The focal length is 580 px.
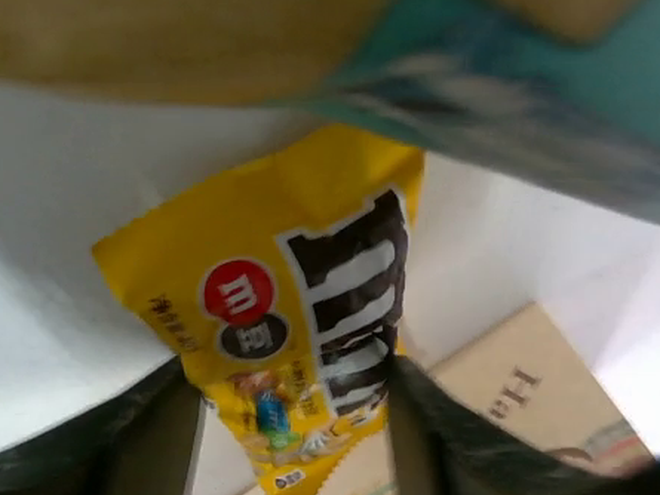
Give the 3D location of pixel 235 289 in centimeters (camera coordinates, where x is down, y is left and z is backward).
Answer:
(0.8, 1.7, -10.5)

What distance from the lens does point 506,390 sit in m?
0.210

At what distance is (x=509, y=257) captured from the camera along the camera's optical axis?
0.175 meters

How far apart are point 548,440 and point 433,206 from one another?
10.4 centimetres

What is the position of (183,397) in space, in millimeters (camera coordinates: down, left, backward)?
(31, 31, -119)

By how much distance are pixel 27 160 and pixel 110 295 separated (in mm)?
39

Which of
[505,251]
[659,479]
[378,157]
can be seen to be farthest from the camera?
[505,251]

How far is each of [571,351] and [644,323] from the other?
70mm

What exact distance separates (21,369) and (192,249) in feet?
0.211

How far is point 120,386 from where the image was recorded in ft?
0.496

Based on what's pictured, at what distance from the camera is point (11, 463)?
72mm

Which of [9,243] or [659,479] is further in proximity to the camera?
[9,243]

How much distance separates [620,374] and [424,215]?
207 mm

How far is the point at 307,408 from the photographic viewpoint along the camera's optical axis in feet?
0.451

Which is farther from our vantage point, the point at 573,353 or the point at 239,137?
the point at 573,353

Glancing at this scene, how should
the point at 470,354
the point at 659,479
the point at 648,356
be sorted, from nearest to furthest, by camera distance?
the point at 659,479 → the point at 470,354 → the point at 648,356

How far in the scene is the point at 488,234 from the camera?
16.3 centimetres

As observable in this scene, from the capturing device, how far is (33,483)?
0.198 feet

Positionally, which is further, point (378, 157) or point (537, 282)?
point (537, 282)

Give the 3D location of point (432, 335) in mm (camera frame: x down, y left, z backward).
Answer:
(30, -34, -193)

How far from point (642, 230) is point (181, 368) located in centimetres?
15.6

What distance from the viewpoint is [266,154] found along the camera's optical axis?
0.114m

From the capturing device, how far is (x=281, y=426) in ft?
0.460
